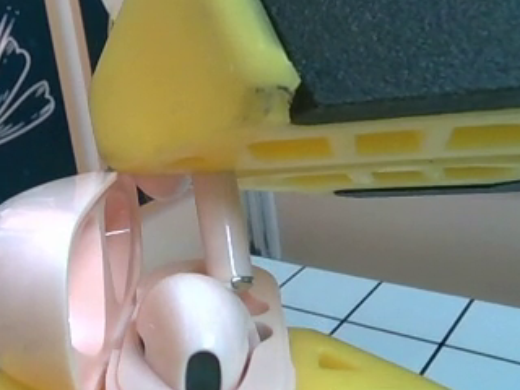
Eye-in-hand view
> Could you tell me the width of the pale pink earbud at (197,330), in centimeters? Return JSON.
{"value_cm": 1.4}
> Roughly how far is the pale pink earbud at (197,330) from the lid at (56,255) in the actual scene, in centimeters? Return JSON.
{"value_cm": 1.9}
